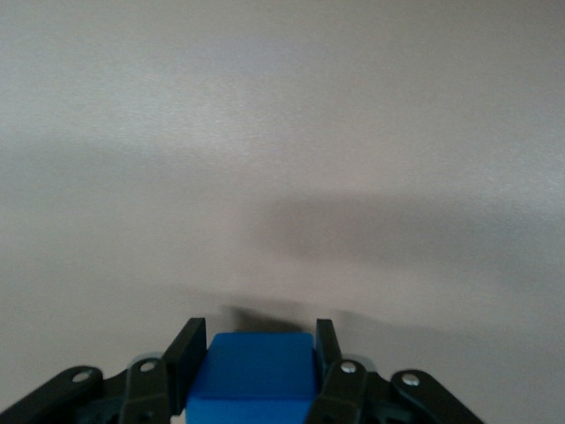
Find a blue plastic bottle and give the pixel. I can't see the blue plastic bottle here.
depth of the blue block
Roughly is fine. The depth is 133 millimeters.
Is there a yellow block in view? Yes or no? No
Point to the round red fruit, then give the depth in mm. There isn't a round red fruit in this view.
